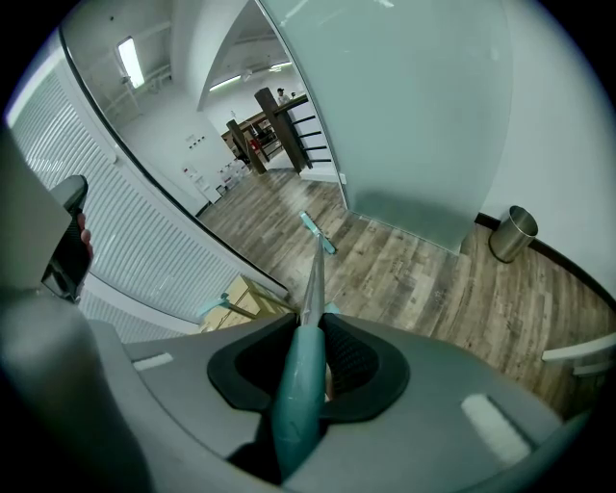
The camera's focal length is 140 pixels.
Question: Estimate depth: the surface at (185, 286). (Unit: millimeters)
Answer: Roughly 524 mm.

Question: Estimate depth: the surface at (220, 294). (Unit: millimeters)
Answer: Roughly 668 mm.

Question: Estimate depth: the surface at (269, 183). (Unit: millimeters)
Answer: Roughly 2423 mm.

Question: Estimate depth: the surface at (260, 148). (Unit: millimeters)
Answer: Roughly 2892 mm.

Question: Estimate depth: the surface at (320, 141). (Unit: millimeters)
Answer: Roughly 1470 mm.

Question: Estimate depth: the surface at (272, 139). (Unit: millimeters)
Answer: Roughly 3319 mm.

